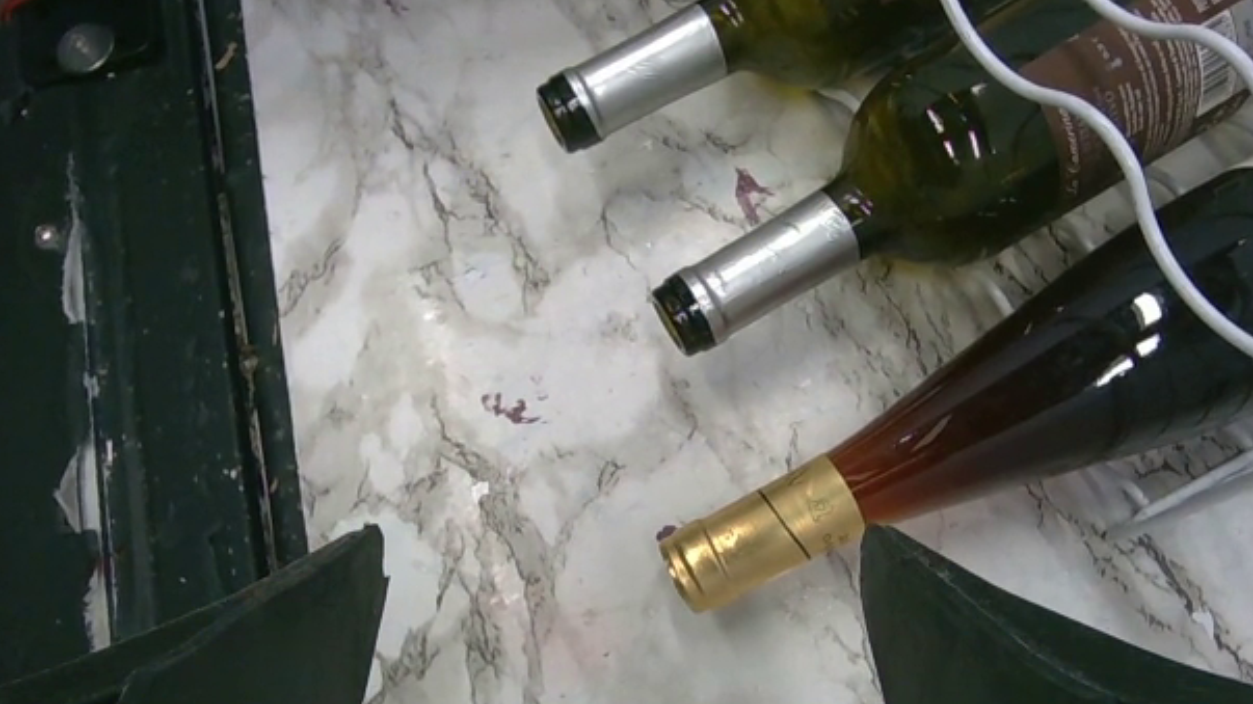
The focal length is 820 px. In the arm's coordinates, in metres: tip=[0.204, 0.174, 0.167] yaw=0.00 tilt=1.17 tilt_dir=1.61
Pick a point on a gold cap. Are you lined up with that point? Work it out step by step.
Gold cap: pixel (798, 518)
Where the gripper would land, going straight down: (674, 623)
Offset right in the picture ≈ 0.043 m
Offset up in the picture ≈ 0.028 m
Picture right, in the arm's axes = (cos(yaw), sin(yaw)) = (cos(0.00), sin(0.00)) = (1.000, 0.000)
Picture up, in the arm's axes = (-sin(yaw), cos(yaw)) = (0.000, 1.000)
Move = offset right × picture right + offset up × picture up = 0.043 × (1.000, 0.000) + 0.028 × (0.000, 1.000) = (0.043, 0.028) m
Goal = tip + move = (0.204, 0.174) + (0.043, 0.028) = (0.247, 0.202) m
Length of the move = √(0.043² + 0.028²) = 0.051 m
Lined up (within 0.02 m)? 0.051 ≥ 0.02, so no
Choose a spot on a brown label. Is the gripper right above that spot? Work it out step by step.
Brown label: pixel (1164, 92)
Where the gripper would land, going straight down: (674, 623)
Offset right in the picture ≈ 0.165 m
Offset up in the picture ≈ 0.156 m
Picture right, in the arm's axes = (cos(yaw), sin(yaw)) = (cos(0.00), sin(0.00)) = (1.000, 0.000)
Picture up, in the arm's axes = (-sin(yaw), cos(yaw)) = (0.000, 1.000)
Move = offset right × picture right + offset up × picture up = 0.165 × (1.000, 0.000) + 0.156 × (0.000, 1.000) = (0.165, 0.156) m
Goal = tip + move = (0.204, 0.174) + (0.165, 0.156) = (0.369, 0.330) m
Length of the move = √(0.165² + 0.156²) = 0.227 m
Lined up (within 0.02 m)? 0.227 ≥ 0.02, so no
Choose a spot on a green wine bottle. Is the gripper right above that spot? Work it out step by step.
Green wine bottle: pixel (807, 11)
Where the gripper would land, going straight down: (674, 623)
Offset right in the picture ≈ 0.056 m
Offset up in the picture ≈ 0.210 m
Picture right, in the arm's axes = (cos(yaw), sin(yaw)) = (cos(0.00), sin(0.00)) = (1.000, 0.000)
Picture up, in the arm's axes = (-sin(yaw), cos(yaw)) = (0.000, 1.000)
Move = offset right × picture right + offset up × picture up = 0.056 × (1.000, 0.000) + 0.210 × (0.000, 1.000) = (0.056, 0.210) m
Goal = tip + move = (0.204, 0.174) + (0.056, 0.210) = (0.260, 0.384) m
Length of the move = √(0.056² + 0.210²) = 0.217 m
Lined up (within 0.02 m)? 0.217 ≥ 0.02, so no
